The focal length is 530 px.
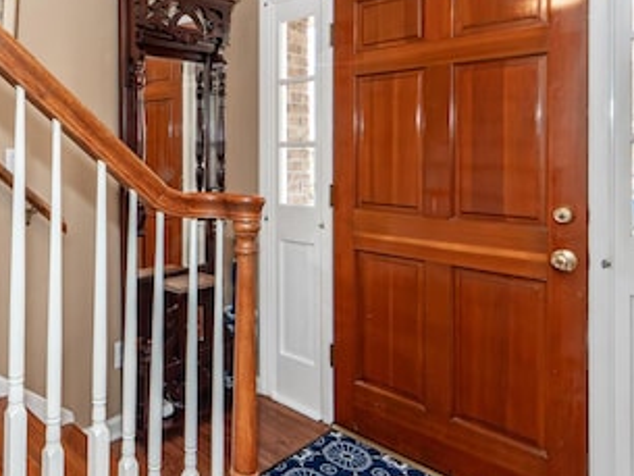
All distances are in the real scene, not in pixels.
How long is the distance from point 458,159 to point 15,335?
1.75 meters

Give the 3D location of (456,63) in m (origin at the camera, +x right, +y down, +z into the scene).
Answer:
(0.50, -0.67, 2.15)

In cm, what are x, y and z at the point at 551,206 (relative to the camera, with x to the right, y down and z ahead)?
(75, -12, 205)

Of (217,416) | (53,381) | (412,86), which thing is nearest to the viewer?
(53,381)

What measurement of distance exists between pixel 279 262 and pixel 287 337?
37cm

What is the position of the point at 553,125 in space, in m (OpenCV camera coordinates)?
(0.75, -0.39, 2.01)

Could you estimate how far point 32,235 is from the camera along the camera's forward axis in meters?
1.91

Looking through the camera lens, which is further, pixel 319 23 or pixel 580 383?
pixel 319 23

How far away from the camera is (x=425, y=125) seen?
2.25 m

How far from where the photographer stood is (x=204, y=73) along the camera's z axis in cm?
246

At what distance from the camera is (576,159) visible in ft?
6.53

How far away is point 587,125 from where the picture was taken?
1963 mm

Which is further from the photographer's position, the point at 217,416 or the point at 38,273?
the point at 38,273

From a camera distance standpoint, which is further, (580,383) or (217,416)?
(580,383)

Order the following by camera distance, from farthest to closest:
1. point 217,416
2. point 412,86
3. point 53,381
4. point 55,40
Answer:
point 412,86 > point 55,40 > point 217,416 > point 53,381

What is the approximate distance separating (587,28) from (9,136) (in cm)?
203

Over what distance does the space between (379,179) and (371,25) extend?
0.67 metres

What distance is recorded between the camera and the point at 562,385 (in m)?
2.10

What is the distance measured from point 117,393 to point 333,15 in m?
1.97

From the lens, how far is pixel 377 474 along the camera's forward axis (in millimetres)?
2315

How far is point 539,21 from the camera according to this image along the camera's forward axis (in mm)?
1995

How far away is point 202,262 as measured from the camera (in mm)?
2620

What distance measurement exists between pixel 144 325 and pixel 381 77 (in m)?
1.49
